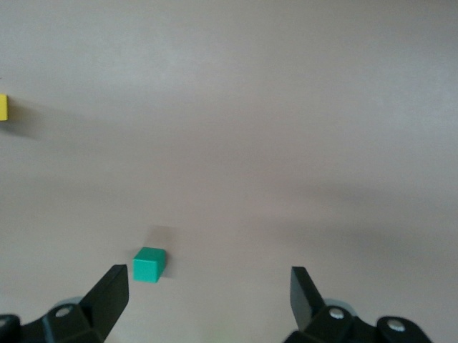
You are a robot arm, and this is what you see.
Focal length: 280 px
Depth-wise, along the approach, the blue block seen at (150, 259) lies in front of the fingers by 36.2 centimetres.
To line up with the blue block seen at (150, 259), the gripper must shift left.
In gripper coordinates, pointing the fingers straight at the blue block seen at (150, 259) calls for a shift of 14.3 centimetres to the left and 15.2 centimetres down.
